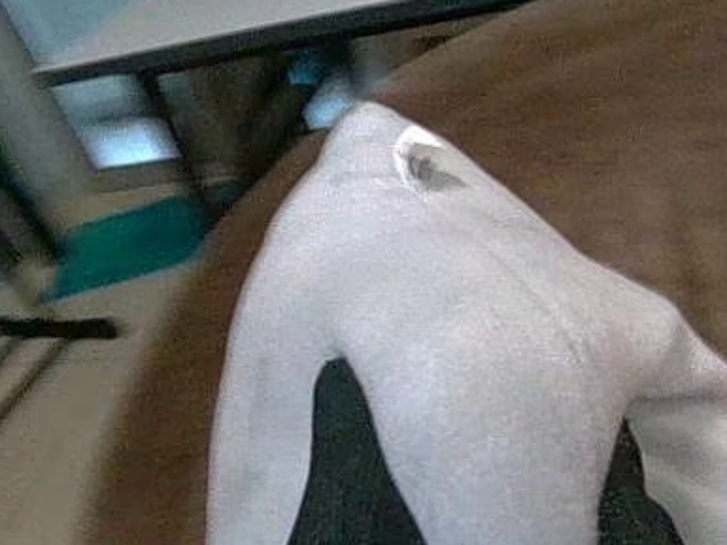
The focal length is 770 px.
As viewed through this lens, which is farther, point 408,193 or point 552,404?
point 408,193

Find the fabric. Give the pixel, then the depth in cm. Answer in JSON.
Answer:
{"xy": [505, 453], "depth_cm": 5.9}

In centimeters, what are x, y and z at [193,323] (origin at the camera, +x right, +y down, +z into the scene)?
(-8.5, 2.6, 38.5)

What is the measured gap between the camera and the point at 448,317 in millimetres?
68

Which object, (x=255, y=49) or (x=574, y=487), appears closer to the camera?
(x=574, y=487)

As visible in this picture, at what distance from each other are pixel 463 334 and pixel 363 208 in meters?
0.058

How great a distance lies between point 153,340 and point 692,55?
0.315 m

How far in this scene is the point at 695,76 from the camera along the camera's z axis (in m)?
0.392

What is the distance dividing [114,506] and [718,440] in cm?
30.6

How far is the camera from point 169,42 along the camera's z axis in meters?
0.625

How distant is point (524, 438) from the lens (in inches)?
2.33

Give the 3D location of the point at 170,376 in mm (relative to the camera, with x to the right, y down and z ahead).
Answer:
(-94, 51, 374)

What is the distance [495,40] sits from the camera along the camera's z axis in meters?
0.436

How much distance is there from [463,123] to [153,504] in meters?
0.248

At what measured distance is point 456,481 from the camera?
59mm

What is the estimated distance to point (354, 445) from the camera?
0.066m

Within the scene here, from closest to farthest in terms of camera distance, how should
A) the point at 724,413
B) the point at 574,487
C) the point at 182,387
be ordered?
the point at 574,487 → the point at 724,413 → the point at 182,387

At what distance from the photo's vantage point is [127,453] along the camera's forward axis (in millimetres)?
364
